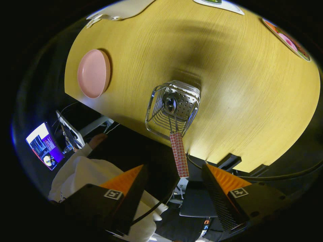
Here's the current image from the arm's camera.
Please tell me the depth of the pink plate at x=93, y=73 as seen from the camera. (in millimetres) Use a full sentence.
Along the camera's viewing axis, the pink plate at x=93, y=73 is 311 millimetres out.
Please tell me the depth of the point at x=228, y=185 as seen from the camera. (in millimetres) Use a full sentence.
Along the camera's viewing axis, the point at x=228, y=185 is 73 millimetres out.
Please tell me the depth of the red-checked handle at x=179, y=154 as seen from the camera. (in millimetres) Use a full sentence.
Along the camera's viewing axis, the red-checked handle at x=179, y=154 is 173 millimetres out.
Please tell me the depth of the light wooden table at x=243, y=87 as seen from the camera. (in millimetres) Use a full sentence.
Along the camera's viewing axis, the light wooden table at x=243, y=87 is 182 millimetres out.
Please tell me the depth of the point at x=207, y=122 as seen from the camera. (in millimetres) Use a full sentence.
Along the camera's viewing axis, the point at x=207, y=122 is 256 millimetres out.
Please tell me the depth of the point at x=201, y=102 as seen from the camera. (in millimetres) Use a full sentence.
Along the camera's viewing axis, the point at x=201, y=102 is 238 millimetres out.
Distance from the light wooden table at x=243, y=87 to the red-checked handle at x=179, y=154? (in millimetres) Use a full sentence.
A string stretched from the red-checked handle at x=179, y=154 to the light wooden table at x=243, y=87 would measure 212 millimetres.
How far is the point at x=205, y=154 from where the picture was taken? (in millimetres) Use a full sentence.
The distance between the lens and the point at x=205, y=154 is 312 millimetres.
